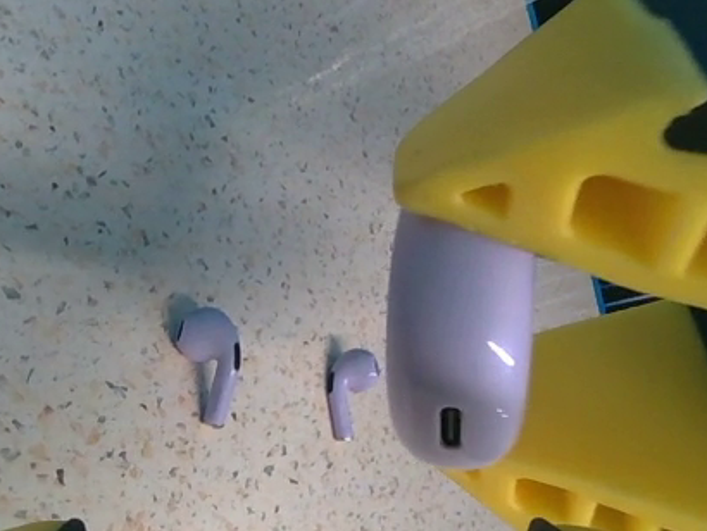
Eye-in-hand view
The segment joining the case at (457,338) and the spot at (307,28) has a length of 239 mm.
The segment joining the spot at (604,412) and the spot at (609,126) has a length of 69 mm.
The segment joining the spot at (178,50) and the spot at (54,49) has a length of 50 mm.
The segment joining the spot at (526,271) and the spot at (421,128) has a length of 25 mm.
